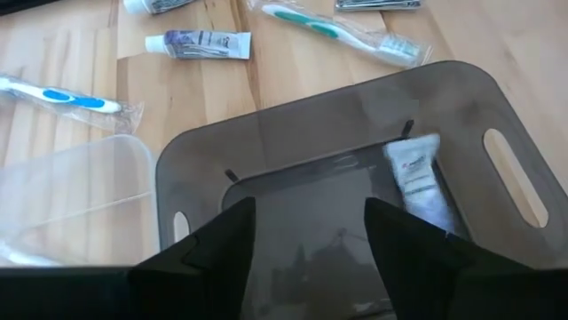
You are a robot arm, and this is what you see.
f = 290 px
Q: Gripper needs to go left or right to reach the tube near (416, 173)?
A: right
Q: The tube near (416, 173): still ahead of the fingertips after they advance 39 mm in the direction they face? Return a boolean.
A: true
